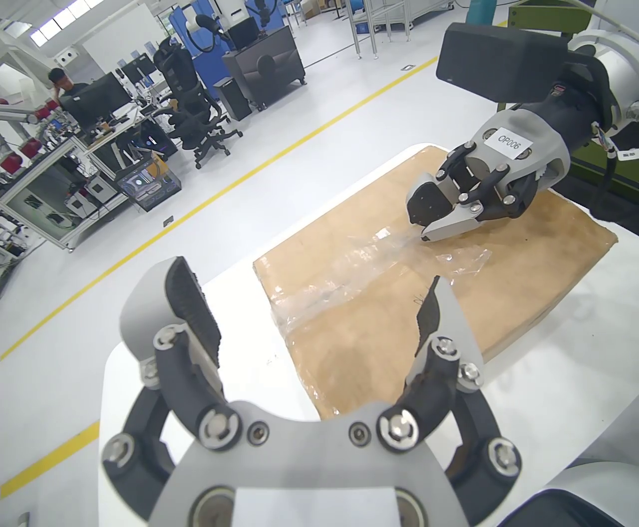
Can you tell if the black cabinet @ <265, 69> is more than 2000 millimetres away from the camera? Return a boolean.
True

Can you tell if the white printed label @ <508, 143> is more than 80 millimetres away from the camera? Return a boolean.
True

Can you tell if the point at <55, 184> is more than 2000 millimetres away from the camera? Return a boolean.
True

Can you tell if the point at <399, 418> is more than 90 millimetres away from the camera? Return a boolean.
False

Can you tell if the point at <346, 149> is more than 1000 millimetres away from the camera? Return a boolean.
True

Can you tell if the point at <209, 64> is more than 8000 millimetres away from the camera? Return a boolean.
False

